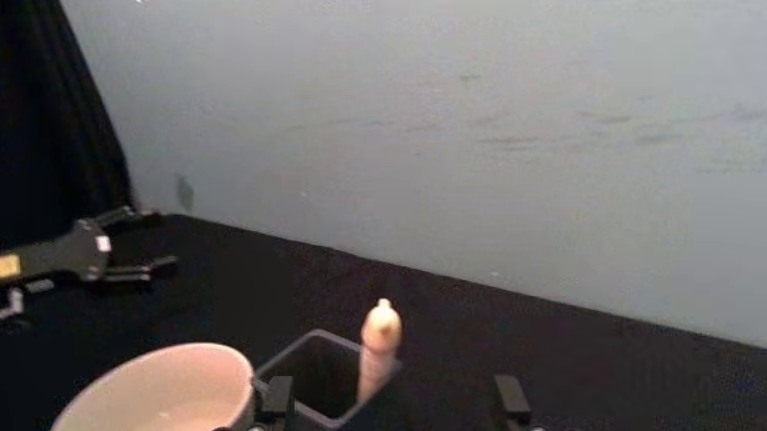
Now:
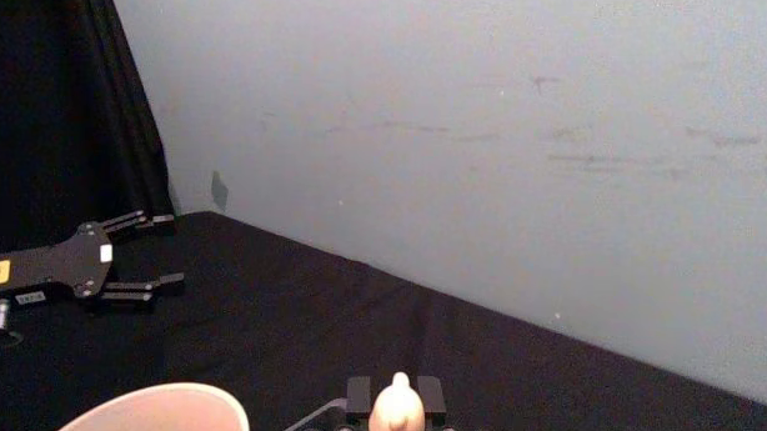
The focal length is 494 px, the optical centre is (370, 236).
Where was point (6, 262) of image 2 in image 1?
[14, 256]
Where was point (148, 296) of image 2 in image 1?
[146, 277]
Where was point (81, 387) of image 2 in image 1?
[84, 370]
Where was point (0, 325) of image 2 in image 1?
[17, 309]
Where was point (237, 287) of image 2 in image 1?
[215, 276]
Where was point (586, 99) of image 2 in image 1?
[502, 92]
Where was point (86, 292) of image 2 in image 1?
[91, 277]
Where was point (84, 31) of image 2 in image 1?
[39, 46]
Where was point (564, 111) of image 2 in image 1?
[486, 103]
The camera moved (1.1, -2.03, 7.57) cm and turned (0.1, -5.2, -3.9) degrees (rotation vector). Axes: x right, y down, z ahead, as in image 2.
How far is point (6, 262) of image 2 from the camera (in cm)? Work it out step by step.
Same point in image 1: (14, 256)
Lens distortion: small
Without the rotation = (14, 256) rotated by (-0.1, 5.2, 3.9) degrees = (78, 234)
Disparity in x = 78 - 6 = 72 px
Pixels from centre = 78 - 370 = -292 px
Depth = (focal length × move right - pixels from centre × move ahead) / disparity = (494 × 1.1 - (-292) × 7.57) / 72 = (543.4 - (-2210.44)) / 72 = 2753.84 / 72 = 38.2 cm
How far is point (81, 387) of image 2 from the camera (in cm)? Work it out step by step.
Same point in image 1: (84, 370)
Lens distortion: small
Without the rotation = (84, 370) rotated by (-0.1, 5.2, 3.9) degrees = (133, 347)
Disparity in x = 133 - 81 = 52 px
Pixels from centre = 133 - 370 = -237 px
Depth = (focal length × move right - pixels from centre × move ahead) / disparity = (494 × 1.1 - (-237) × 7.57) / 52 = (543.4 - (-1794.09)) / 52 = 2337.49 / 52 = 45.0 cm
